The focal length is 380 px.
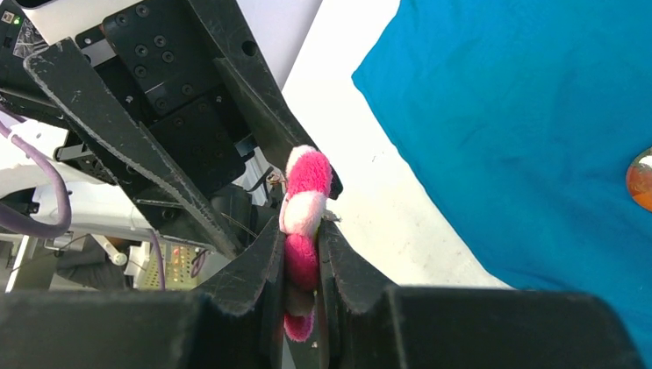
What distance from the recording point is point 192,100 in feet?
0.631

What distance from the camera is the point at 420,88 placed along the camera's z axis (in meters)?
0.420

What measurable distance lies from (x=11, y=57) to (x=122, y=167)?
106mm

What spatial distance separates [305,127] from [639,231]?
1.575 ft

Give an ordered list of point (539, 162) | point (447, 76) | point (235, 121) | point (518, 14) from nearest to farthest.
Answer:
point (235, 121) → point (539, 162) → point (518, 14) → point (447, 76)

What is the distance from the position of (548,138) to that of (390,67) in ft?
0.760

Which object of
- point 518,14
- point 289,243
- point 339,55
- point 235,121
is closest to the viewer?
point 289,243

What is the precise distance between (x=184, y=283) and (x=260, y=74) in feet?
2.790

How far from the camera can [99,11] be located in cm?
16.6

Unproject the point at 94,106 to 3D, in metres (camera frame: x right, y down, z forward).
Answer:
(-0.097, -0.033, 0.153)

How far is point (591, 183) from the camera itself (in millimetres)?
260

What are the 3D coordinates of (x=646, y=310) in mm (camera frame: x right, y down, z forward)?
(181, 71, 223)

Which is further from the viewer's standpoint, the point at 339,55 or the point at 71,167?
the point at 339,55

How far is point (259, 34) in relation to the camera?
710 mm

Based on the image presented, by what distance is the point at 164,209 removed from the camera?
189 mm

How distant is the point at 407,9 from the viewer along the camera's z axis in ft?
1.538

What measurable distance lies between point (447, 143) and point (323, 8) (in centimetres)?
43.8

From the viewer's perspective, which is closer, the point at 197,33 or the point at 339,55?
the point at 197,33

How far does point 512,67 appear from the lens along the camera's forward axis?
13.02 inches

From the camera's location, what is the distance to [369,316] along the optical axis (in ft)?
0.140

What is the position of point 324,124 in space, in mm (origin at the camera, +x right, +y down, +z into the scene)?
(-3, -93, 590)

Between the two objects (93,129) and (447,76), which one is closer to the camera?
(93,129)
